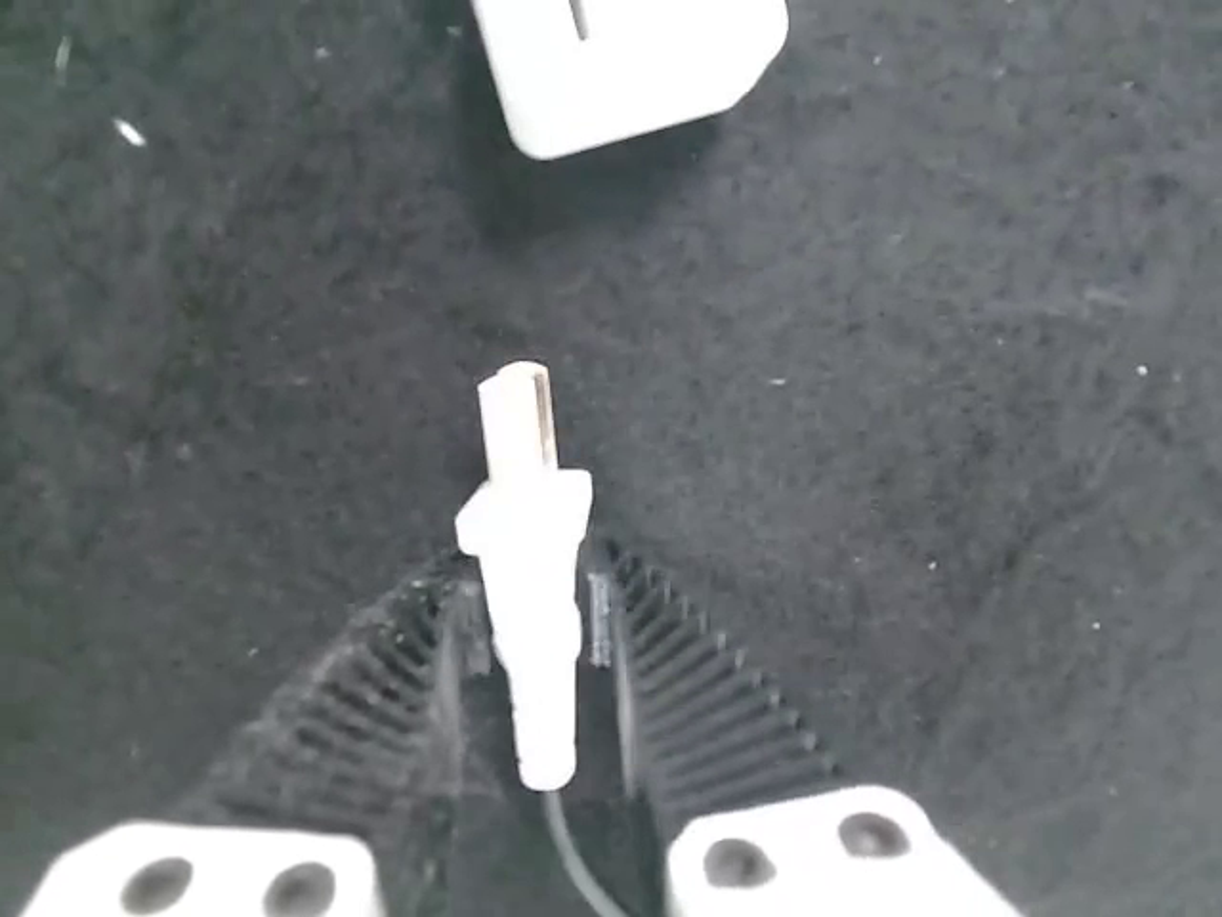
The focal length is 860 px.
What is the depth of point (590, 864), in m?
0.131
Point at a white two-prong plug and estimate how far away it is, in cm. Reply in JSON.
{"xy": [520, 505], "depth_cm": 11.0}
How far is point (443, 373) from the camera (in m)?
0.114
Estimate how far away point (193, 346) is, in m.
0.110
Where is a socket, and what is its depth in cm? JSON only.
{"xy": [621, 65], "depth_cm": 8.8}
